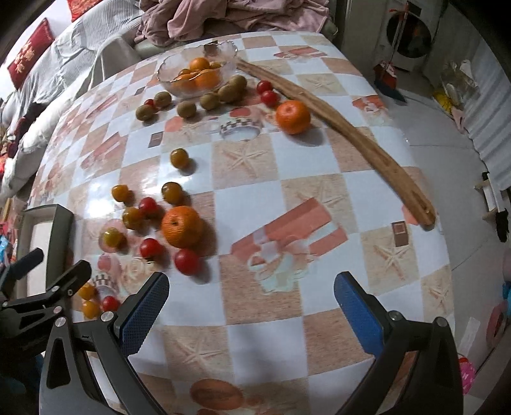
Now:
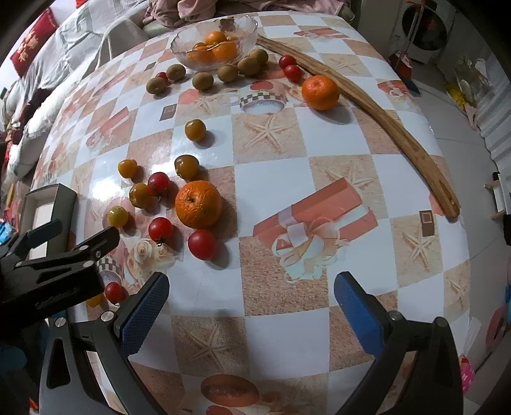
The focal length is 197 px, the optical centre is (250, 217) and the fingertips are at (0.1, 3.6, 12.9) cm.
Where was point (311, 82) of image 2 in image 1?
[284, 108]
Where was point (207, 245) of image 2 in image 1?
[191, 262]
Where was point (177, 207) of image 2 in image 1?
[163, 229]
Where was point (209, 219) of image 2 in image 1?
[191, 240]
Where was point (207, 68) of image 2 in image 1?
[191, 95]
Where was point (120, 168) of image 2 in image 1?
[113, 192]
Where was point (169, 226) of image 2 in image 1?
[157, 246]
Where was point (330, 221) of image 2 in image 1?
[300, 238]
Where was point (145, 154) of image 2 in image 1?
[135, 180]
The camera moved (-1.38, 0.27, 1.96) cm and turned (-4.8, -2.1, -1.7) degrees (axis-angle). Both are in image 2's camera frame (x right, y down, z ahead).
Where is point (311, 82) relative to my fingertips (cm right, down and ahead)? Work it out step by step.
Same point in image 1: (284, 108)
Lens distortion: too large to triangulate
Depth ≈ 15.1 cm
Right of the camera ≈ 5.9 cm
Down from the camera ≈ -13.2 cm
From the fingertips = (right, down, depth) - fingertips = (5.9, -13.2, 15.1) - (0.1, 3.6, 12.9) = (5.8, -16.8, 2.2) cm
Between the fingers? no
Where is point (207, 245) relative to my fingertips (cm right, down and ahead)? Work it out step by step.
Same point in image 1: (191, 262)
Lens distortion: small
Corrected for the turn = (191, 262) rotated by (4.8, 2.1, 1.7) degrees = (199, 243)
Disparity in x = 199 - 207 = -8 px, too small to triangulate
Depth ≈ 13.8 cm
Right of the camera = (x - centre x) × depth / focal length = (207 - 250) × 13.8 / 197 = -3.0 cm
Down from the camera = (y - centre y) × depth / focal length = (245 - 217) × 13.8 / 197 = 2.0 cm
From the fingertips = (right, down, depth) - fingertips = (-3.0, 2.0, 13.8) - (0.1, 3.6, 12.9) = (-3.1, -1.6, 0.9) cm
Between the fingers? maybe
